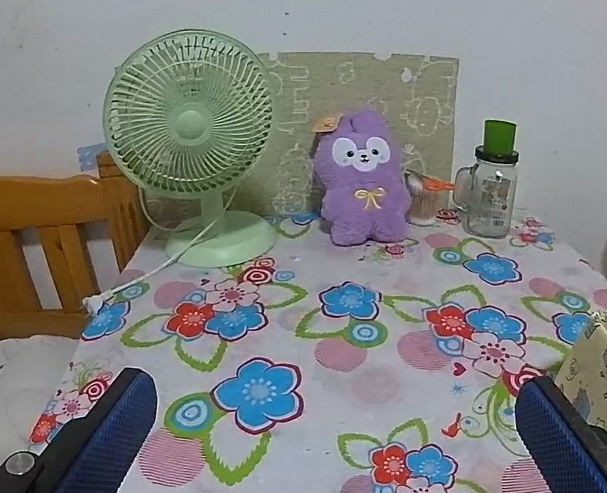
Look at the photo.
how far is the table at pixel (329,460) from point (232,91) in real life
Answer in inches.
~15.7 in
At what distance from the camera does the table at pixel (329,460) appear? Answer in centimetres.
~31.1 cm
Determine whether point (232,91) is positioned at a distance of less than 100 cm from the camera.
yes
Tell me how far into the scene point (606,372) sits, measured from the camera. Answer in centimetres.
~26.2 cm
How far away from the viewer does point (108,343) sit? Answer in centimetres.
~44.9 cm
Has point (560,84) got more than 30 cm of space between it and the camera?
yes
